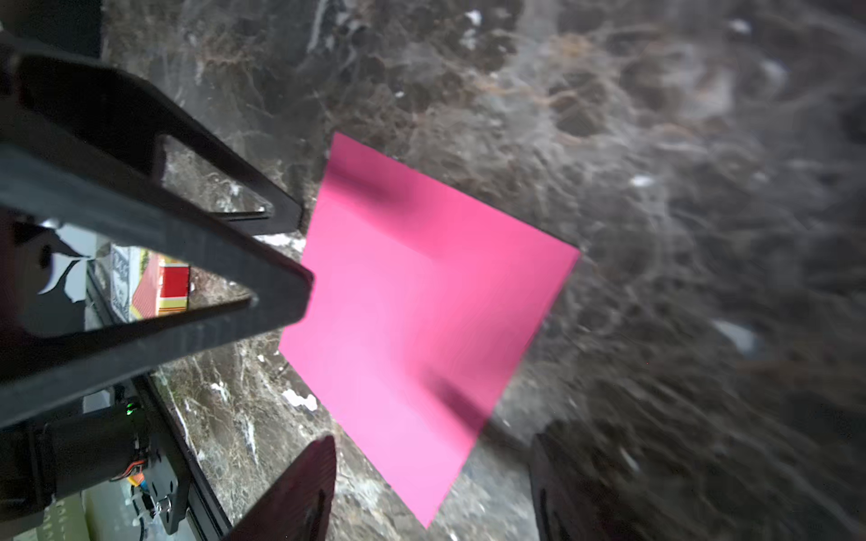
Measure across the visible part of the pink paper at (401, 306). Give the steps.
True size ≈ 11.8 cm
Endpoints: (343, 427), (458, 191)
Size in pixels = √((458 − 343)² + (427 − 191)²) = 263 px
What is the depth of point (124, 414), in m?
0.295
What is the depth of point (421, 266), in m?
0.120
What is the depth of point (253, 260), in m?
0.079
